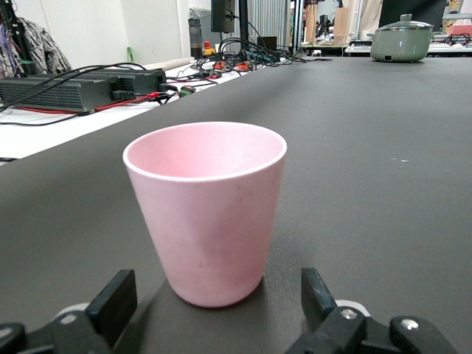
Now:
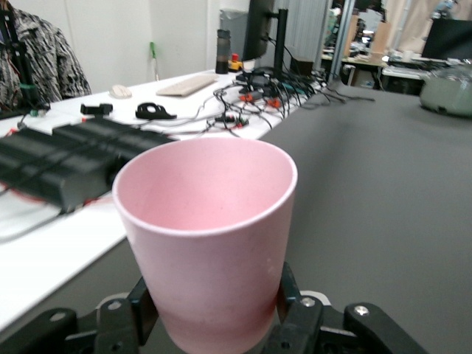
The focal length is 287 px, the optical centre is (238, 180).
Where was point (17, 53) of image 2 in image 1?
[17, 32]
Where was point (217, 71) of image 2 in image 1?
[192, 56]
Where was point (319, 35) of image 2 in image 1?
[283, 25]
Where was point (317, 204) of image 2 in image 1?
[276, 97]
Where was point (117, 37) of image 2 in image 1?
[96, 43]
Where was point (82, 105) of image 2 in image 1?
hidden
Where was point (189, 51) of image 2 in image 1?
[165, 51]
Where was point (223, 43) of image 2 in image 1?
[194, 31]
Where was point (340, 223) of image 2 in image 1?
[292, 101]
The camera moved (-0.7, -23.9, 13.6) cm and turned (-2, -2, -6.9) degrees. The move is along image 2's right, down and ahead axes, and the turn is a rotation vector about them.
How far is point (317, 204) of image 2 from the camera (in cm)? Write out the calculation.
In image 1: (276, 97)
Lens distortion: small
With the camera's turn undone = (276, 97) rotated by (2, 2, 6.9) degrees = (297, 91)
Shift in y = 91 − 204 = -113 px
Pixels from centre = 91 − 180 = -89 px
Depth = (focal length × move down − pixels from centre × move ahead) ÷ shift = (287 × (-23.9) − (-89) × 13.6) ÷ (-113) = (-6859.3 − (-1210.4)) ÷ (-113) = -5648.9 ÷ (-113) = 50.0 cm
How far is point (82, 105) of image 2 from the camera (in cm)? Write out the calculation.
In image 1: hidden, so can't triangulate
Estimated depth ≈ 80.1 cm
